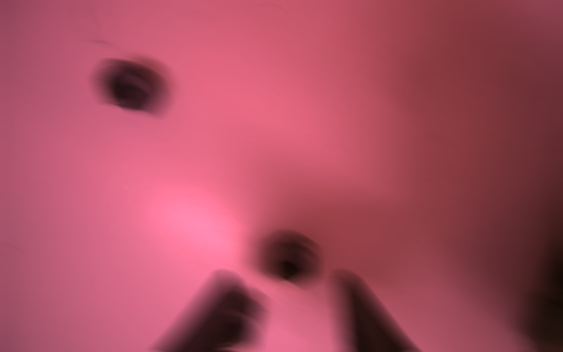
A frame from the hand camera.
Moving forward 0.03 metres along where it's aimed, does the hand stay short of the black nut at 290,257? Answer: no
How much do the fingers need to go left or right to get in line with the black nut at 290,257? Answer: 0.003 metres right
